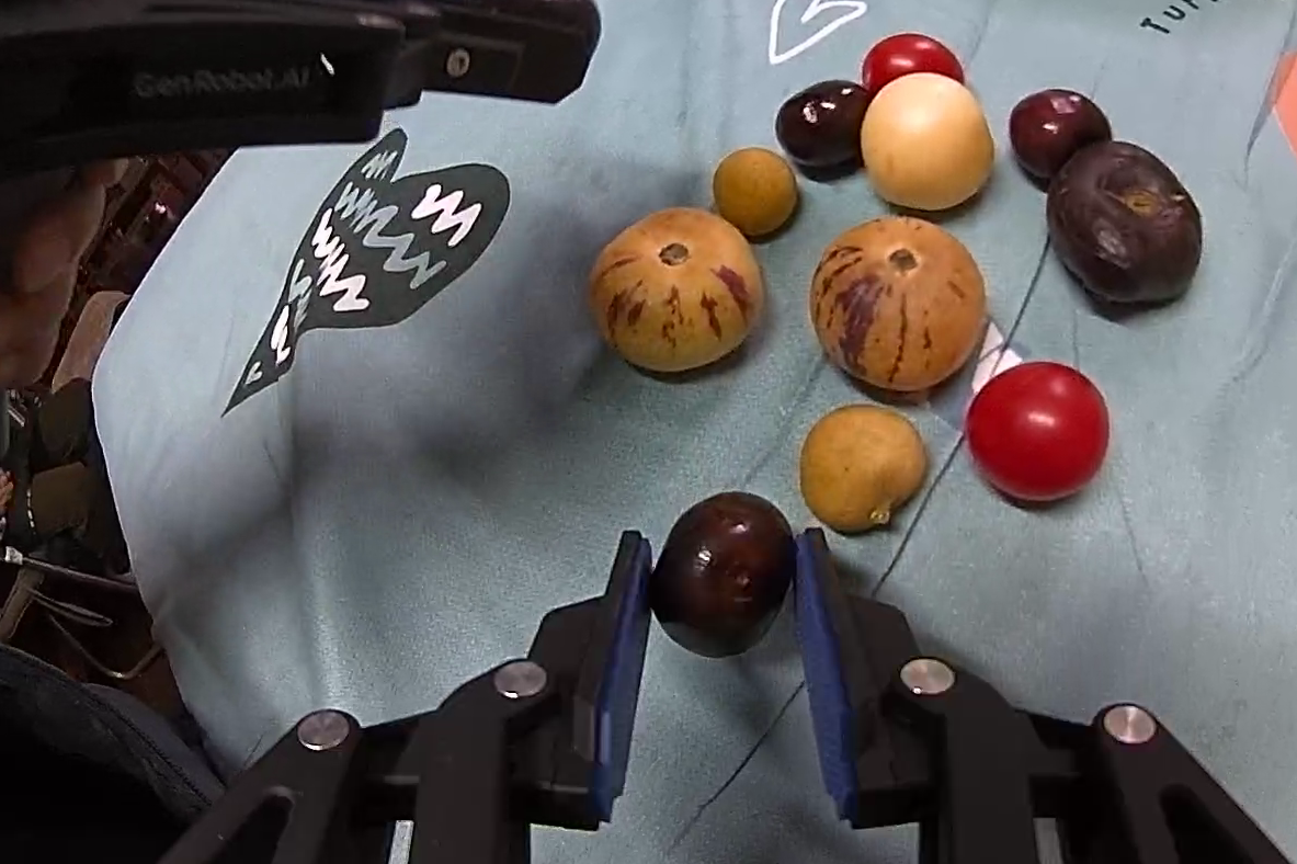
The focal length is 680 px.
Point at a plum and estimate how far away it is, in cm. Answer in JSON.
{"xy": [725, 589], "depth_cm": 11.4}
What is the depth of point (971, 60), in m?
0.206
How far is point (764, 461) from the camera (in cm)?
16.4
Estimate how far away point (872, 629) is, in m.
0.091
